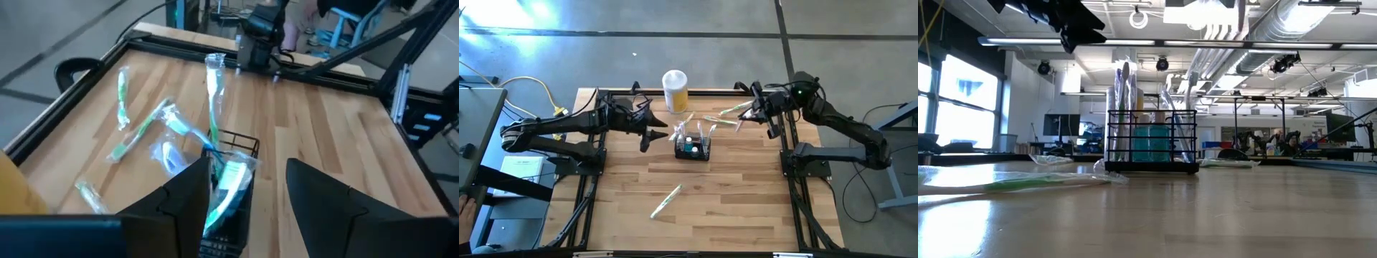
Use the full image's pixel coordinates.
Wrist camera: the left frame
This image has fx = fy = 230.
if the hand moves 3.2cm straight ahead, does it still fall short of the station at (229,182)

Yep

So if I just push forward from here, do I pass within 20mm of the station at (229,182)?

Nope

